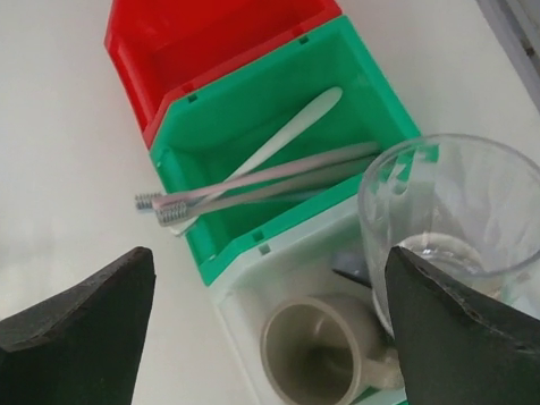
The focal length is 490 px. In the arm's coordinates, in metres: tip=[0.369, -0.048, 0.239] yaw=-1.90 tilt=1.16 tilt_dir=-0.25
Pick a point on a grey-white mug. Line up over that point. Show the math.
Grey-white mug: pixel (329, 357)
Going straight down, the gripper lands at: (320, 295)
Gap right in the picture ≈ 0.007 m
Gap up in the picture ≈ -0.039 m
Picture right, in the arm's axes = (cos(yaw), sin(yaw)) = (cos(-1.90), sin(-1.90)) = (-0.323, -0.946)
Picture up, in the arm's axes = (-sin(yaw), cos(yaw)) = (0.946, -0.323)
Move = gap right * picture right + gap up * picture up = 0.007 * (-0.323, -0.946) + (-0.039) * (0.946, -0.323) = (-0.039, 0.006) m
Target = tip + move = (0.369, -0.048) + (-0.039, 0.006) = (0.330, -0.042) m
Distance to move = sqrt((-0.039)^2 + 0.006^2) = 0.039 m
Lined up before moving (within 0.02 m)? 0.039 >= 0.02, so no
